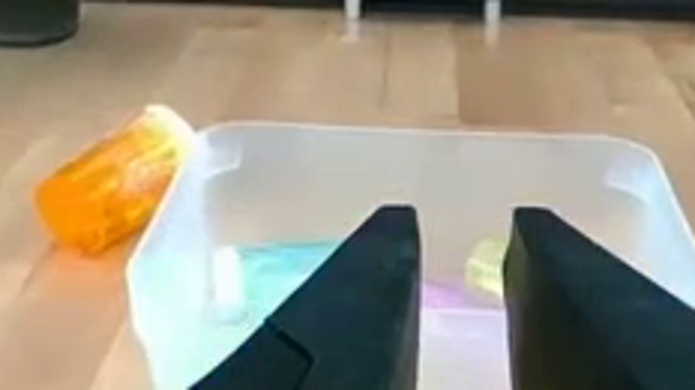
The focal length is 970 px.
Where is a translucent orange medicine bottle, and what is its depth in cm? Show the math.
Pixel: (106, 187)
Edges: (52, 231), (194, 134)
Size in the image = √((194 - 52)² + (231 - 134)²) = 172 px
Real size ≈ 7.6 cm
Distance = focal length × real size / size in the image = 970 × 7.6 / 172 = 42.9 cm
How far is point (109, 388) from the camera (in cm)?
35.4
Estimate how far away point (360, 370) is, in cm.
6.8
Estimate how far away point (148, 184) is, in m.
0.44
